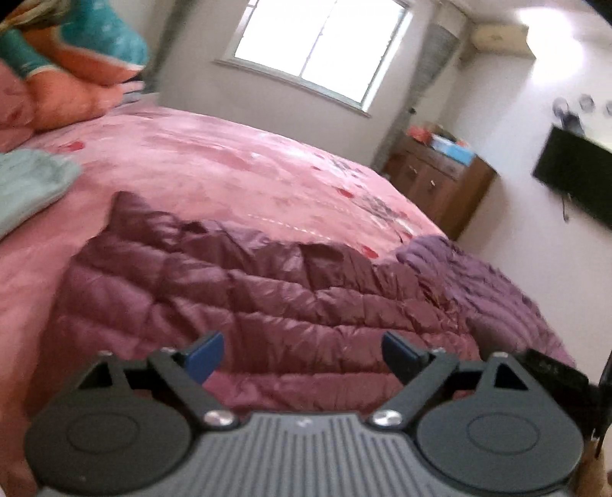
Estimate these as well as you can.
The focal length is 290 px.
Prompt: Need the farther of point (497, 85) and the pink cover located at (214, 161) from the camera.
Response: Point (497, 85), by depth.

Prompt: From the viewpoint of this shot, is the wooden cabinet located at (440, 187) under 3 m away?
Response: yes

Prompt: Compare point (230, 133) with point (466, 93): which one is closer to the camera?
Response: Point (230, 133) is closer.

